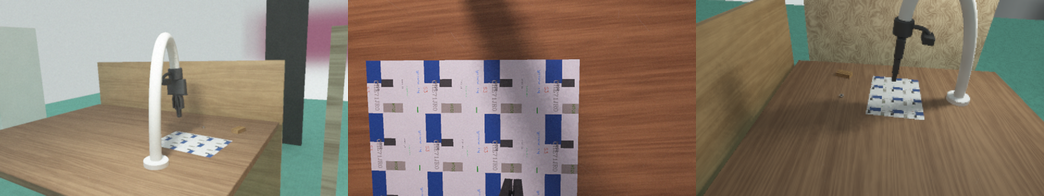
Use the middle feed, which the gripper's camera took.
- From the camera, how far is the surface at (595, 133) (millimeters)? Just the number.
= 257
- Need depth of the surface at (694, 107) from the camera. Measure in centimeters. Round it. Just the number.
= 25
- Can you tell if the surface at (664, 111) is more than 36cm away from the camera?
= No
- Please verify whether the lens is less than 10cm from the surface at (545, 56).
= No
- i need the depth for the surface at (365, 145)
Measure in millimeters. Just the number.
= 273
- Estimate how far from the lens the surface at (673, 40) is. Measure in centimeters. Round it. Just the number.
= 24
